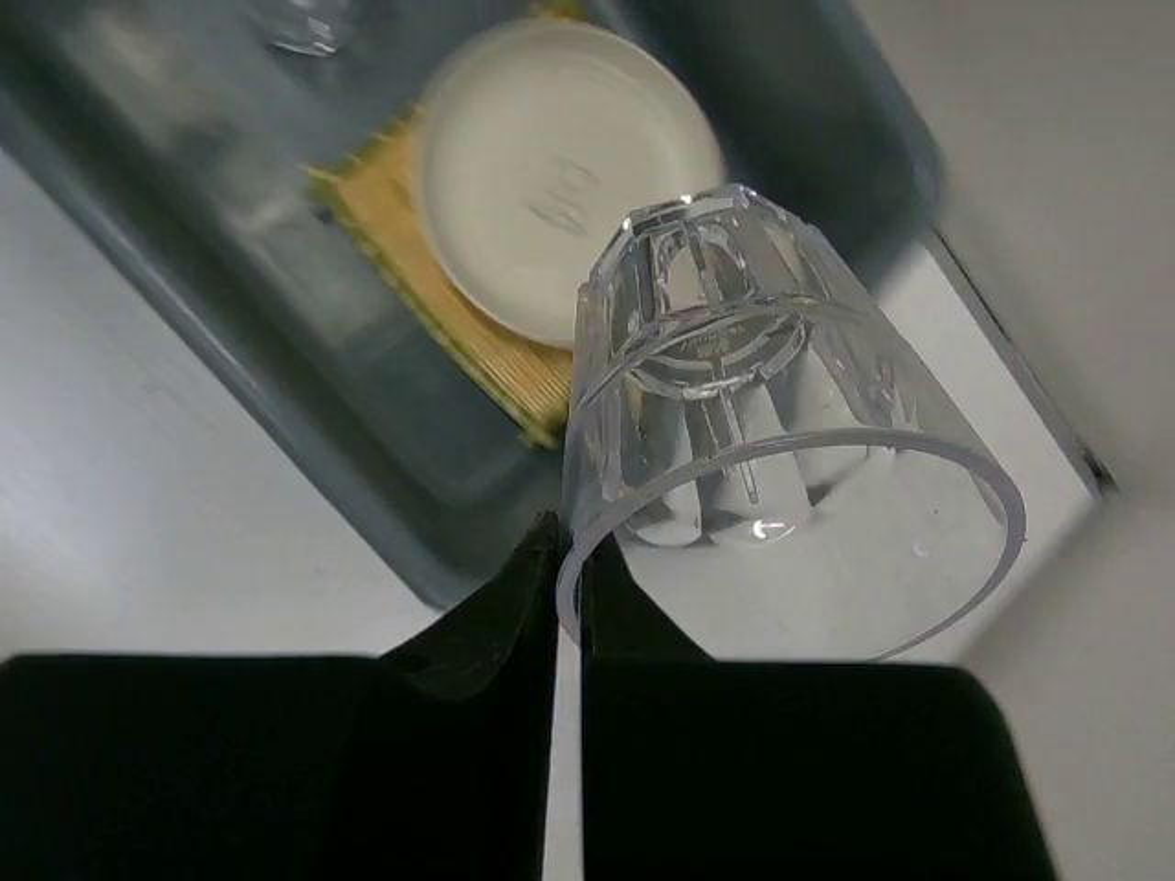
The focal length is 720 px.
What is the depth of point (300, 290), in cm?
44.7
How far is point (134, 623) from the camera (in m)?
0.435
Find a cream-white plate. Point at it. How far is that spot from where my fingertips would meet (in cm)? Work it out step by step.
Where the fingertips would meet: at (575, 528), depth ≈ 14.9 cm
Cream-white plate: at (557, 133), depth ≈ 46.4 cm
Forward = object depth - fingertip depth = 46.4 - 14.9 = 31.5 cm
Right of the fingertips ≈ -2.4 cm
Down from the fingertips ≈ -21.4 cm
Straight-line distance = √(forward² + right² + down²) = √(31.5² + (-2.4)² + (-21.4)²) = 38.2 cm
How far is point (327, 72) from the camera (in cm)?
44.4
